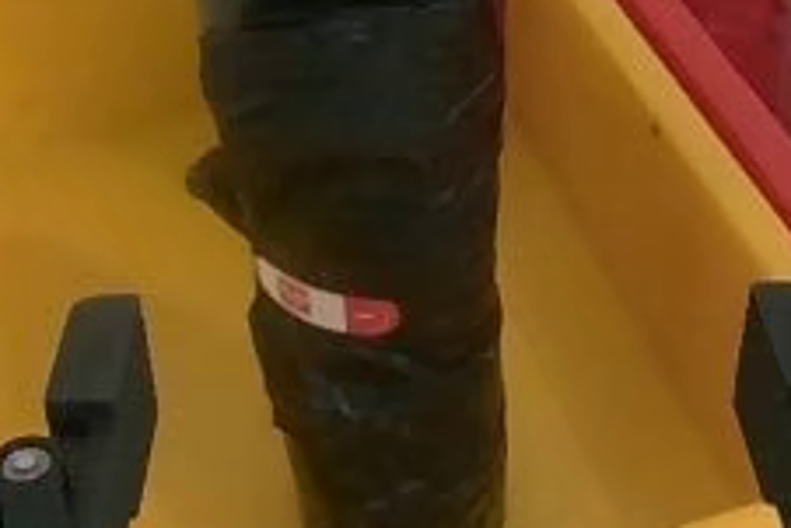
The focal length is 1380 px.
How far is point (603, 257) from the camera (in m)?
0.374
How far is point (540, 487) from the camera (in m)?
0.324
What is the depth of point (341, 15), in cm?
20.3
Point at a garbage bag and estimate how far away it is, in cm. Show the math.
Position in the image: (358, 180)
Edges: (236, 220), (491, 220)
Size in pixels = 491 - 236 = 255 px
True size: about 4.4 cm
Depth = focal length * true size / size in pixels = 1380 * 4.4 / 255 = 23.8 cm
